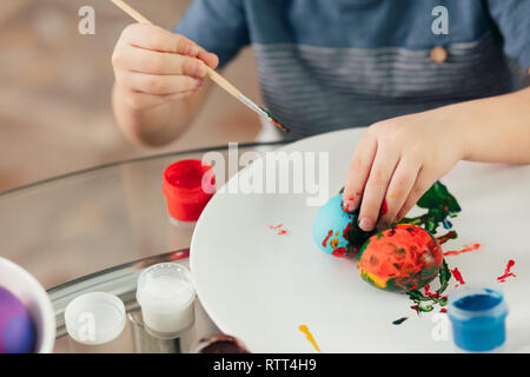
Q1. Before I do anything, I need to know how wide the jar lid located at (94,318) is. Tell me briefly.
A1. The breadth of the jar lid located at (94,318) is about 0.032 metres.

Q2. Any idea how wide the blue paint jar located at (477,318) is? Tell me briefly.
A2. The blue paint jar located at (477,318) measures 0.032 metres across.

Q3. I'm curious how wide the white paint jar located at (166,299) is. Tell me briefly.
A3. The white paint jar located at (166,299) has a width of 0.036 metres.

